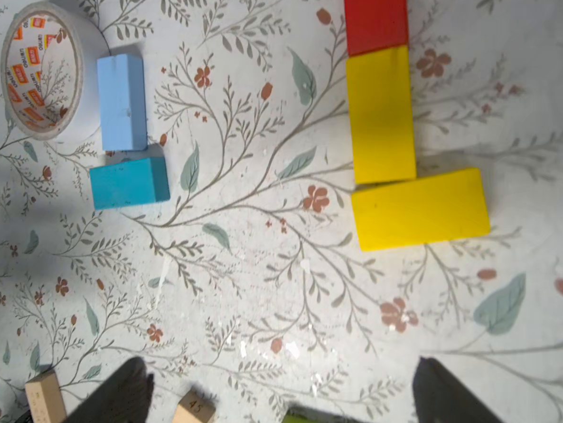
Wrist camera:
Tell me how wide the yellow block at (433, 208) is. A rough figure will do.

1 inch

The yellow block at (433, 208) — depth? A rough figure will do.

6 inches

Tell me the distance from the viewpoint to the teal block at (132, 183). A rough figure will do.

9 inches

